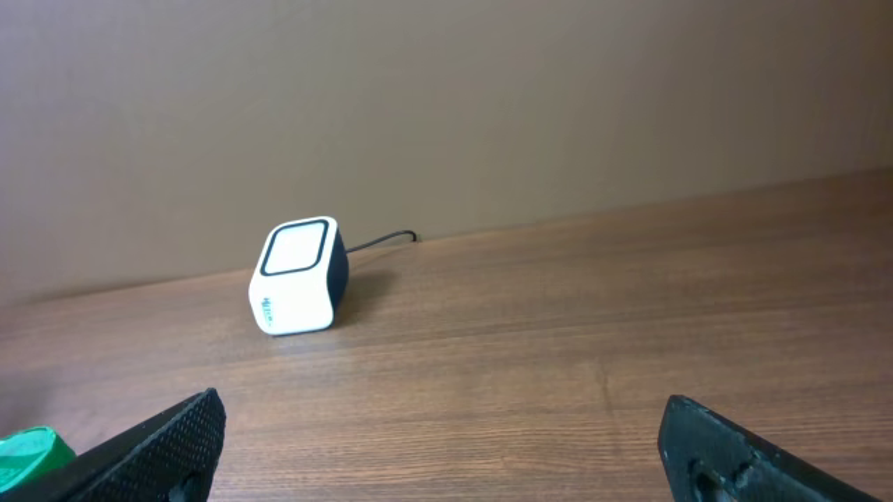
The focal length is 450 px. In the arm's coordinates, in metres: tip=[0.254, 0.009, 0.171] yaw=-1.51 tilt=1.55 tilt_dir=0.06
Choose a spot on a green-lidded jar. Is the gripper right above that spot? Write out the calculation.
Green-lidded jar: at (35, 452)
Going straight down, the gripper lands: below the image
Gap right in the image ≈ -0.285 m
Gap up in the image ≈ 0.128 m
Image right, in the arm's axes = (cos(yaw), sin(yaw)) = (cos(-1.51), sin(-1.51)) = (0.061, -0.998)
Image up, in the arm's axes = (-sin(yaw), cos(yaw)) = (0.998, 0.061)
Move = gap right · image right + gap up · image up = -0.285 · (0.061, -0.998) + 0.128 · (0.998, 0.061) = (0.110, 0.292) m
Target = tip + move = (0.254, 0.009) + (0.110, 0.292) = (0.364, 0.301) m
Distance to move = √(0.110² + 0.292²) = 0.312 m
Lined up (within 0.02 m)? 0.312 ≥ 0.02, so no
